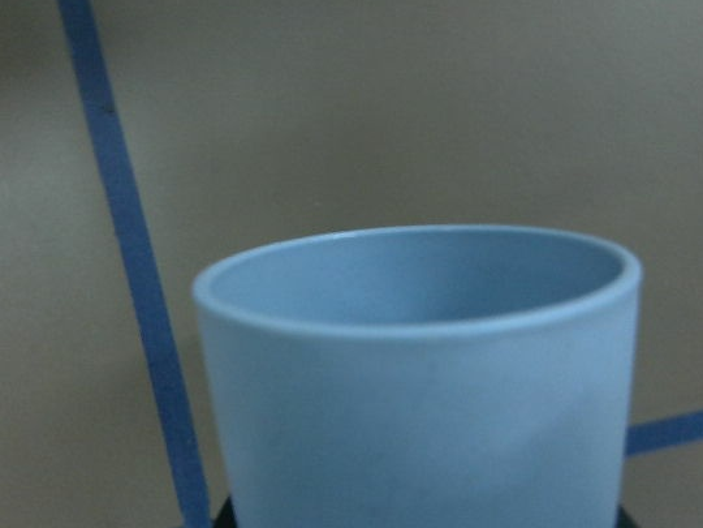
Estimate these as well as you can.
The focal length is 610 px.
<question>Is it point <241, 389> or point <106, 218> that's closer to the camera?</question>
<answer>Point <241, 389></answer>
<question>Find the distance between point <479, 144> and the camera. Use cm.</question>
<answer>Approx. 19.7 cm</answer>
<question>In this picture, how far from the camera is point <531, 445>? Use cm.</question>
<answer>Approx. 10.4 cm</answer>
<question>Find the depth of point <136, 381>. Use cm.</question>
<answer>Approx. 19.7 cm</answer>
<question>how far away is point <379, 219> from the camera in this shot
Use cm.</question>
<answer>Approx. 19.7 cm</answer>
<question>Please estimate how far point <479, 144> lies from point <241, 389>. Use cm.</question>
<answer>Approx. 12.0 cm</answer>
<question>Q: distance between point <106, 218> and point <531, 445>? Use cm.</question>
<answer>Approx. 15.0 cm</answer>
<question>Depth estimate for point <59, 275>, please. Use cm.</question>
<answer>Approx. 19.6 cm</answer>
